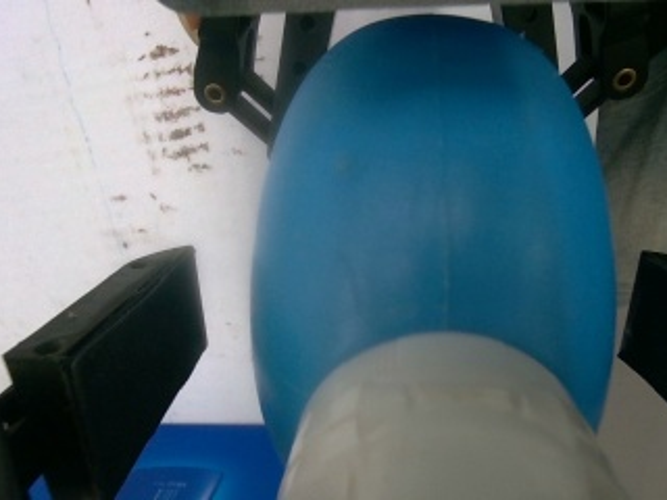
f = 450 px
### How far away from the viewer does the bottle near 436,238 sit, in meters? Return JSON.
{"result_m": 0.07}

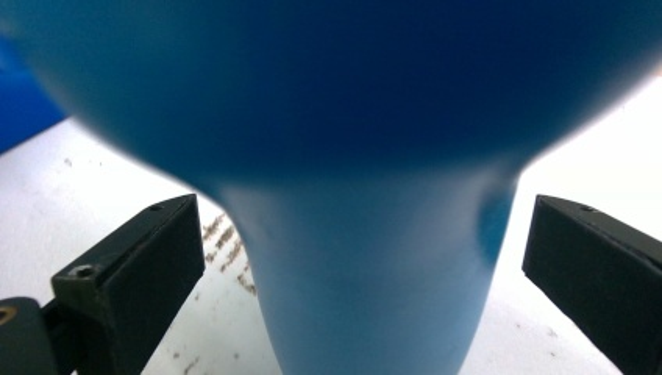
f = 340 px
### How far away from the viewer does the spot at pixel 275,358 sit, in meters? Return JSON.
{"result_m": 0.14}

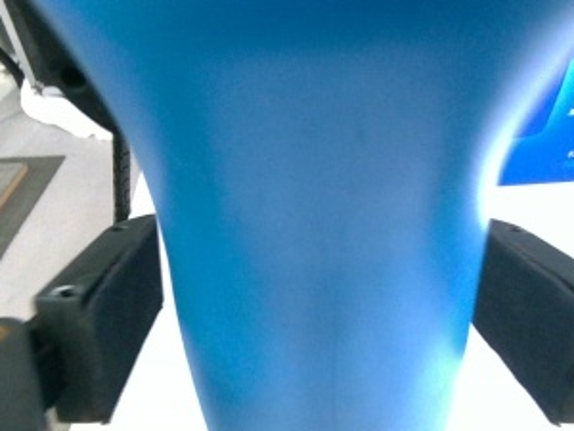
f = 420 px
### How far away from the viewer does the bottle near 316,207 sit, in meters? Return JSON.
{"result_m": 0.05}

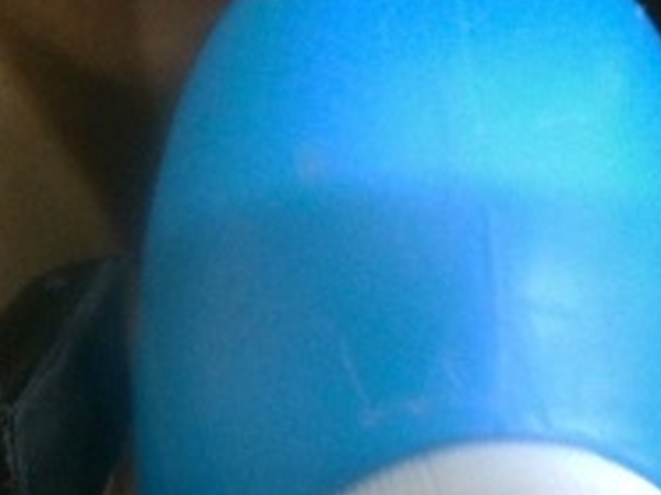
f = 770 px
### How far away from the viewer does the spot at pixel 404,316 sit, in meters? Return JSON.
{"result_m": 0.07}

